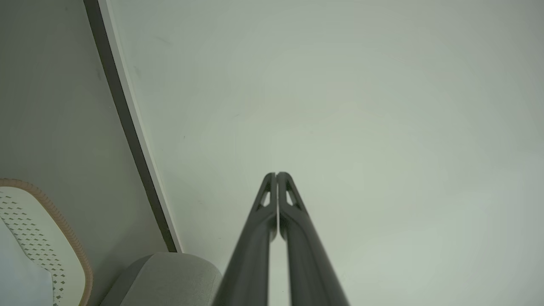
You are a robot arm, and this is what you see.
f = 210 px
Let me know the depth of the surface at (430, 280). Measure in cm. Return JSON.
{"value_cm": 102.0}
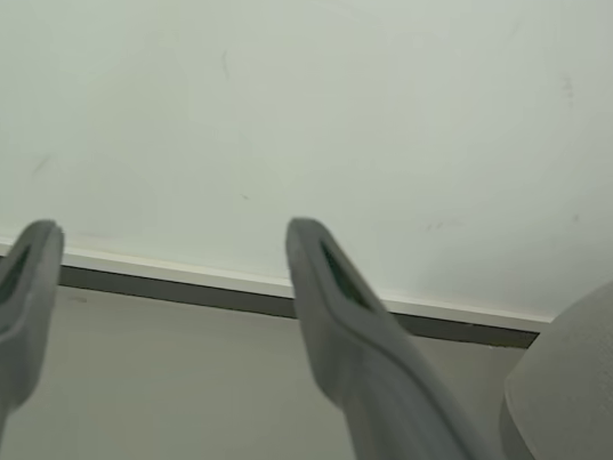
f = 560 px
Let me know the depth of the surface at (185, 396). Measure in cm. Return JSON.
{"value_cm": 71.1}
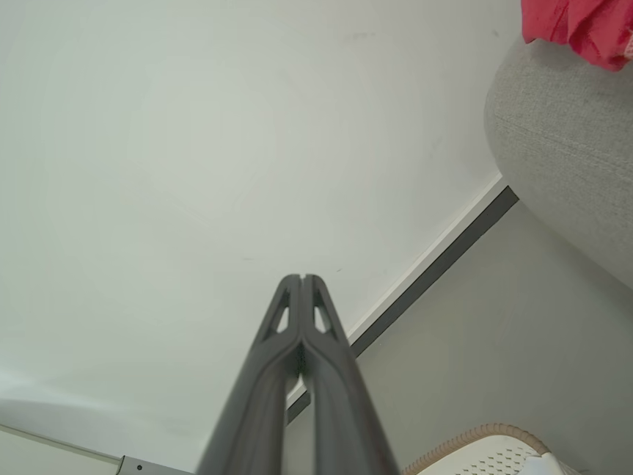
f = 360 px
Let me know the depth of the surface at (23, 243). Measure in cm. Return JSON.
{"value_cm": 66.7}
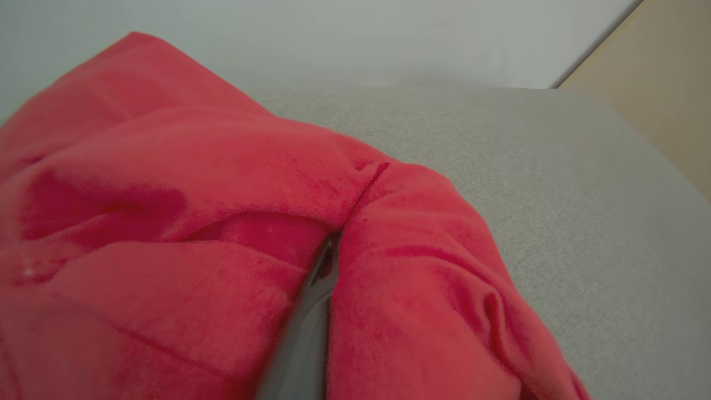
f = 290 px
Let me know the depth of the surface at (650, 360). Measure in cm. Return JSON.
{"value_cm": 17.3}
